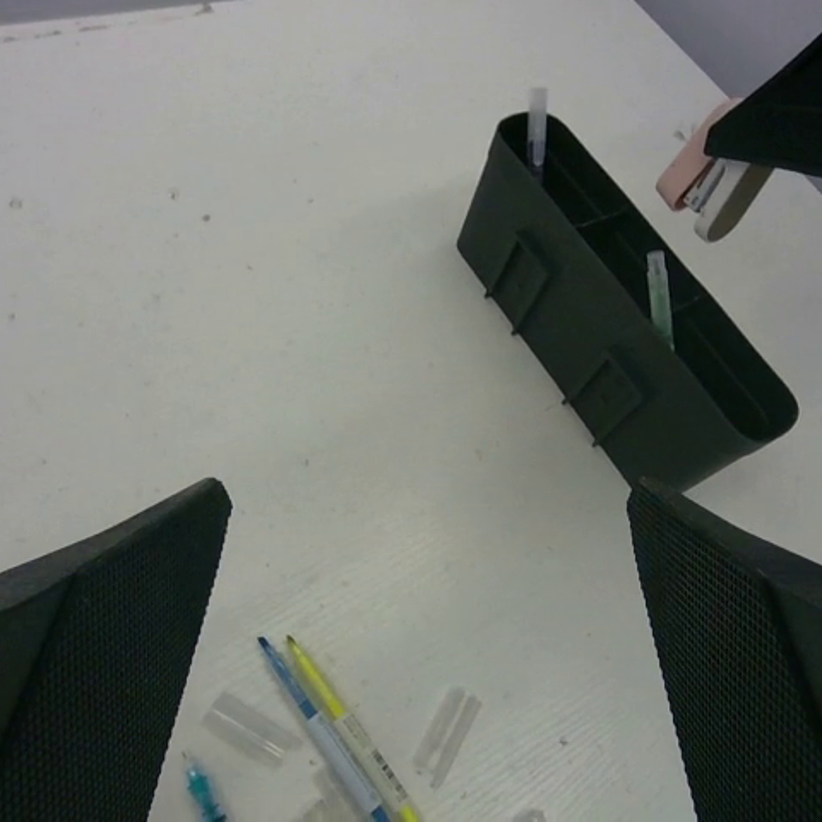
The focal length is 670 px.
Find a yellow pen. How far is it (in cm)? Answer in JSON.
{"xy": [396, 797], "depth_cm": 30.2}
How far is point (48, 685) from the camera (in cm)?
8.4
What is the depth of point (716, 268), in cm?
54.0
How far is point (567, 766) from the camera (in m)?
0.331
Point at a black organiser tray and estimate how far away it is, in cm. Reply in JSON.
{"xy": [555, 244], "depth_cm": 38.5}
